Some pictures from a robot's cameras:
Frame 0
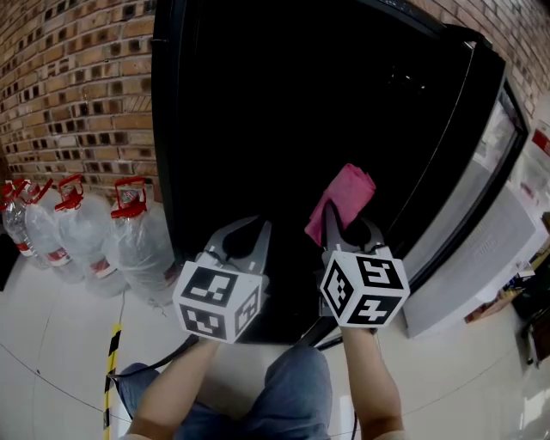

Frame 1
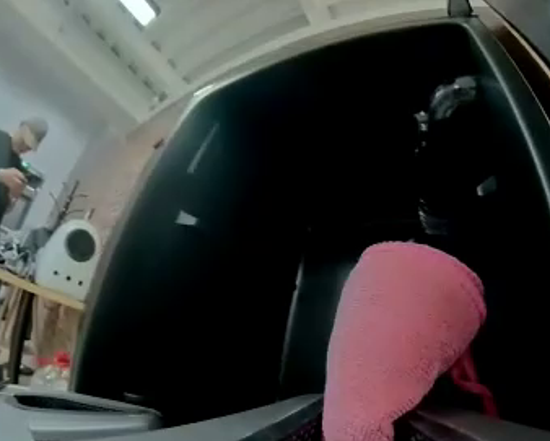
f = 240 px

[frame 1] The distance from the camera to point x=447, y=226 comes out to 246 millimeters.
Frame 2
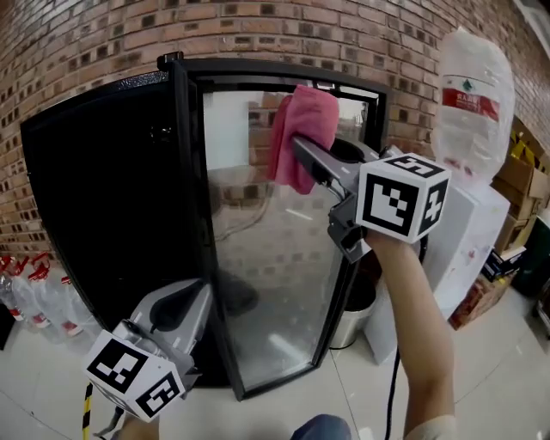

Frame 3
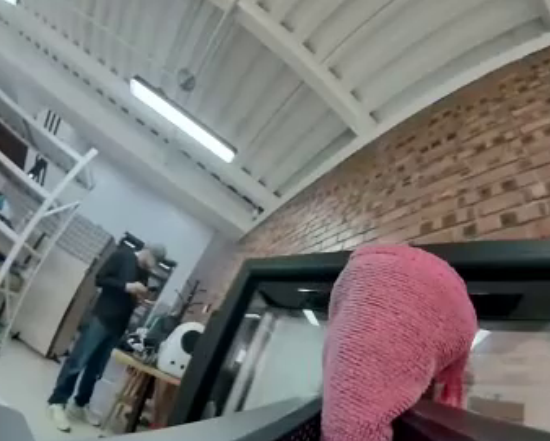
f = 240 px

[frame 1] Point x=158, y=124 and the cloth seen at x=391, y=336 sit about 2428 millimeters from each other.
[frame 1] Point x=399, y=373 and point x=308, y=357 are 358 millimeters apart.
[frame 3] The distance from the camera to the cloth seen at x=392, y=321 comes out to 74 millimeters.
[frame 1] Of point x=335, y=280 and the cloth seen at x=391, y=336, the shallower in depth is the cloth seen at x=391, y=336.
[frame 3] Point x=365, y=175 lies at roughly 1299 millimeters from the camera.
